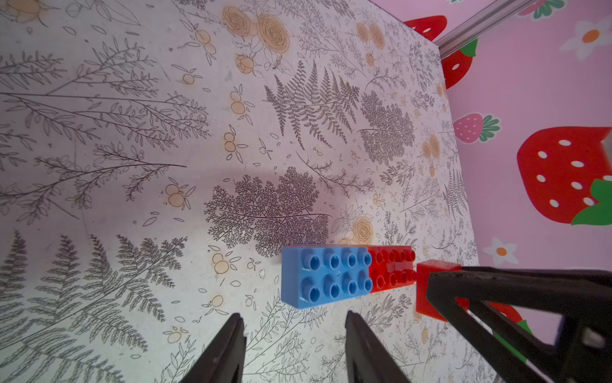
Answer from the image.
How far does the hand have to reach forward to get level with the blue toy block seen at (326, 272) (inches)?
Close to 1.4 inches.
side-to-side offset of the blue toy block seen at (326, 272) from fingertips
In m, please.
Probably 0.017 metres to the right.
